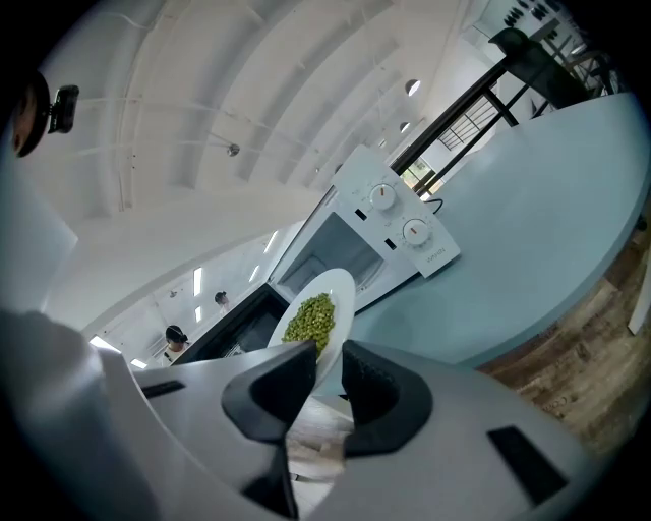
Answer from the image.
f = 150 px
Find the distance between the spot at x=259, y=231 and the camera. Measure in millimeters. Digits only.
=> 2963
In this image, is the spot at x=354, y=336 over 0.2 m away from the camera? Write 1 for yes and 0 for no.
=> 1
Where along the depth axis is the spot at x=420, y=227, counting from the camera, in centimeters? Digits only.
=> 21.4
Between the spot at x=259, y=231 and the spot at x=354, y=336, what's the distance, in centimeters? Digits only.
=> 311.1
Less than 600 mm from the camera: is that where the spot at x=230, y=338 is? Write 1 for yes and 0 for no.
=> 1
